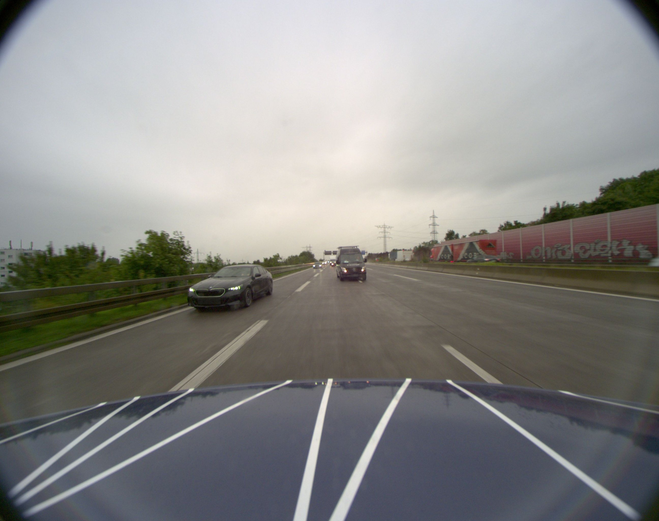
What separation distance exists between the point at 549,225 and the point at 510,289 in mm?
32550

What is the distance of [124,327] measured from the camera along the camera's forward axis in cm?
635

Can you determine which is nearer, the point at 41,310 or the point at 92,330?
the point at 92,330

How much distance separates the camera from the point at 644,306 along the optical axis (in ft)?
22.2

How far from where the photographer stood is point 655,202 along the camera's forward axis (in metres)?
26.1

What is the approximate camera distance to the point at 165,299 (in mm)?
8438

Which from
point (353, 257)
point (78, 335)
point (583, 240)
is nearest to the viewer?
point (78, 335)

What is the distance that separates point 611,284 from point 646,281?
1043 millimetres

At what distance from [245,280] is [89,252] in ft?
53.2

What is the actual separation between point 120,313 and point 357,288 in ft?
33.2

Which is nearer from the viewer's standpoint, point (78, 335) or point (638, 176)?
point (78, 335)

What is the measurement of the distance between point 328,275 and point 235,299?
1776 centimetres

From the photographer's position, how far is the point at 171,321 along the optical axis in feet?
22.7

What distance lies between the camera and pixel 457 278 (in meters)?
16.4

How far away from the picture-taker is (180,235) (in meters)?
16.5

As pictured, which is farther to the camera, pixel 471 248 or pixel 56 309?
pixel 471 248

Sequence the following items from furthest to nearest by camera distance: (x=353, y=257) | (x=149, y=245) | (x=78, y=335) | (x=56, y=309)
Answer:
(x=353, y=257), (x=149, y=245), (x=56, y=309), (x=78, y=335)

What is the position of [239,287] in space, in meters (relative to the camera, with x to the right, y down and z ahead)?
(-3.12, 0.83, 7.91)

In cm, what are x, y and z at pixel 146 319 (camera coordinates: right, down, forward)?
(-568, 173, 713)

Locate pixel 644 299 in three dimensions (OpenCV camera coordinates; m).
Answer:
(10.54, 1.23, 7.78)

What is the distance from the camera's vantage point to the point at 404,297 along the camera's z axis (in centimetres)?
991

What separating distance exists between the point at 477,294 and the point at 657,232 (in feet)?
92.2

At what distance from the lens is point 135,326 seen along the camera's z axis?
6516 millimetres
